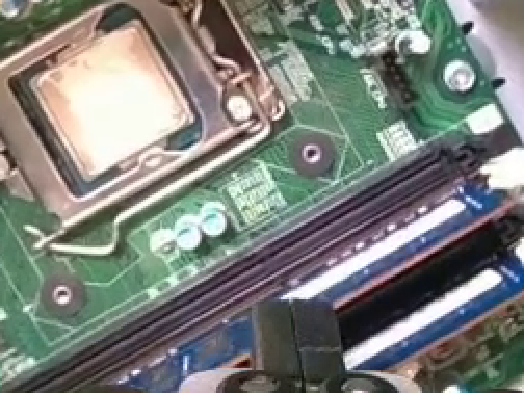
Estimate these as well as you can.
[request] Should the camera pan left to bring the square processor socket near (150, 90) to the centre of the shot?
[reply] yes
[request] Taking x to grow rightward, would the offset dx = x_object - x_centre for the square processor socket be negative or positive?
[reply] negative
